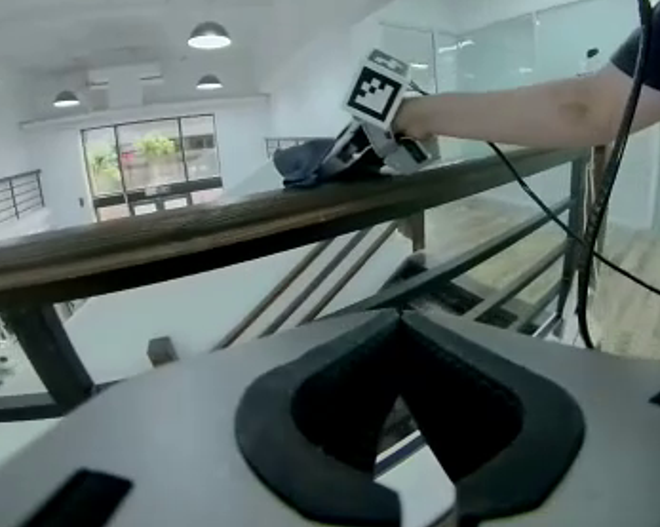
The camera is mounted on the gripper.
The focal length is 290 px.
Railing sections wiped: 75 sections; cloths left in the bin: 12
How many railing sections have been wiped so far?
So far, 75 sections have been wiped.
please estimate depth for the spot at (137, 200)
Around 6.38 m.
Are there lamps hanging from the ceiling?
Yes, there are.
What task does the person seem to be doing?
Wiping a railing with a cloth
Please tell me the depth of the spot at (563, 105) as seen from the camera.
0.23 m, roughly.
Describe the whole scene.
A bare arm reaches in from the right, and a device with a black-and-white square marker is at its hand, over a dark cloth on a brown railing. Behind it is a bright, white-walled interior with hanging lamps and a large window showing greenery. The dark, padded jaws of a gripper fill the bottom of the view.
